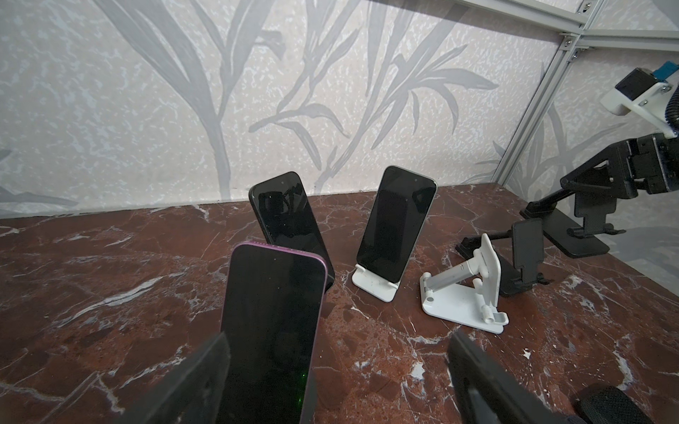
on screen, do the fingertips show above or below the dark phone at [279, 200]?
The fingertips appear below the dark phone at [279, 200] in the image.
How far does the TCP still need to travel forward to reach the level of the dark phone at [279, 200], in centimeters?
Counting only the direction the gripper points, the dark phone at [279, 200] is ahead of the jaw tips by 18.0 cm.
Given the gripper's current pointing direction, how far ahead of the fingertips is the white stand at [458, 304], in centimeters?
The remaining forward travel before the fingers are even with the white stand at [458, 304] is 18.9 cm.
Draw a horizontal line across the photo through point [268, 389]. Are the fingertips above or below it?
The fingertips appear above point [268, 389] in the photo.
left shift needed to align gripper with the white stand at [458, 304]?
Nope
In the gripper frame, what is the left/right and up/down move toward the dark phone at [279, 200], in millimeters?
The in-plane displacement from the gripper axis to the dark phone at [279, 200] amounts to 65 mm to the left and 23 mm down.
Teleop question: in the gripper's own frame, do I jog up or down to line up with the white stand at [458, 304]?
In the gripper's frame, the vertical direction toward the white stand at [458, 304] is down.
